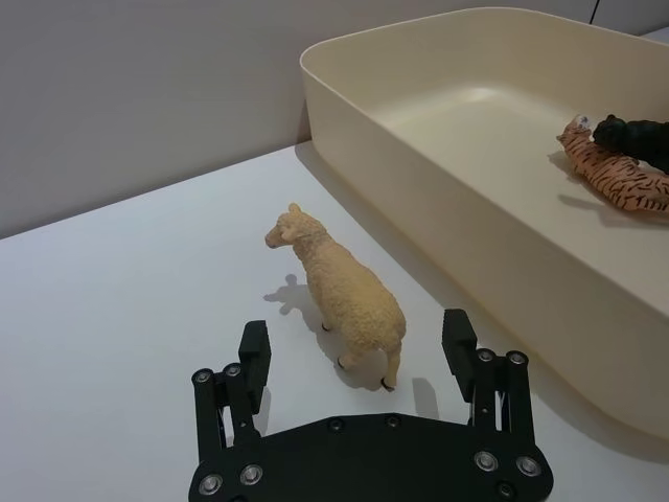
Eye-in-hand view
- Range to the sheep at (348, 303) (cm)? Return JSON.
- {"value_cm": 19.3}
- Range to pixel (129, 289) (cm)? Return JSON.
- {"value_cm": 25.1}
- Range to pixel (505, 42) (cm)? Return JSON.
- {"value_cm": 40.1}
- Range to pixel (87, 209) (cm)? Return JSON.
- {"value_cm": 31.3}
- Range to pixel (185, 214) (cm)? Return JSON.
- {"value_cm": 30.8}
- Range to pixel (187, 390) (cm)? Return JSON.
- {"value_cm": 20.9}
